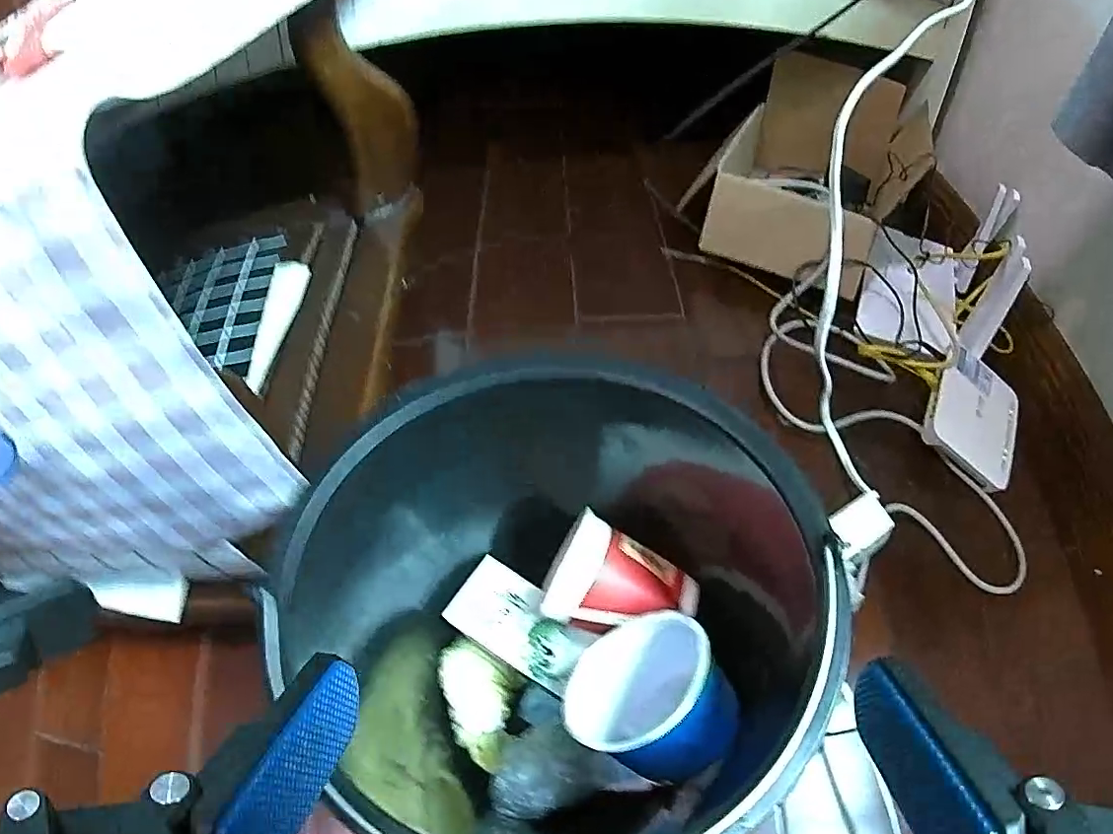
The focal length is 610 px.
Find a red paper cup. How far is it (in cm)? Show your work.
Location: (605, 580)
Opposite edges: (594, 630), (647, 549)
Size in the image = √((647 - 594)² + (630 - 549)²) = 97 px
Actual size ≈ 5.7 cm
Depth = focal length · actual size / size in the image = 610 · 5.7 / 97 = 35.8 cm
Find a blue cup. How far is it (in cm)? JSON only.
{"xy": [648, 695], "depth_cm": 30.2}
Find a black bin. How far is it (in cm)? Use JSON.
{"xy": [484, 459], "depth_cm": 33.5}
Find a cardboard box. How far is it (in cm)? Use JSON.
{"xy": [764, 228], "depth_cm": 63.2}
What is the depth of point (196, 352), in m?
0.166
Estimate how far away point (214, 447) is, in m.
0.212
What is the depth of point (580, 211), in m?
0.748
